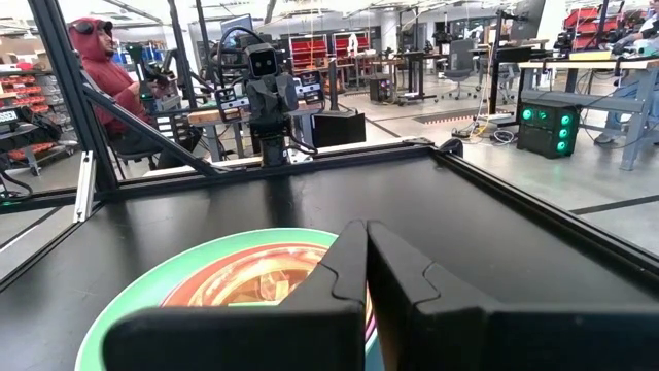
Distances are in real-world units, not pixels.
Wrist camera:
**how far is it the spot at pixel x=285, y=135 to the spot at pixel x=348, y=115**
7.3ft.

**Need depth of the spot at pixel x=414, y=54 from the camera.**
16.6ft.

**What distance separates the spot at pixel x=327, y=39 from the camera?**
16.5ft.

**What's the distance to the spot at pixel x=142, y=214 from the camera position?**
2.0ft.

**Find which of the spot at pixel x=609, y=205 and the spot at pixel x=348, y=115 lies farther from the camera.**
The spot at pixel x=348, y=115.

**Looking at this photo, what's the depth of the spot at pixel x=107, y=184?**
2.3ft.

